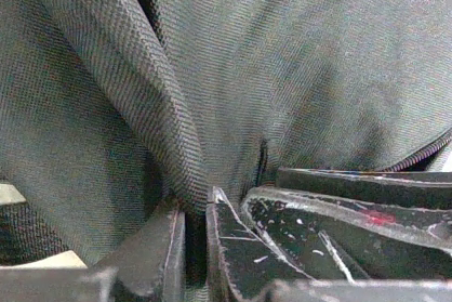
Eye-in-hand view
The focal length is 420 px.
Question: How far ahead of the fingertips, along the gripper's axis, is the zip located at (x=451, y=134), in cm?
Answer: Approximately 6.1 centimetres.

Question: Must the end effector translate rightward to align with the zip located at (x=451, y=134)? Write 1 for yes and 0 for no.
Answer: 1

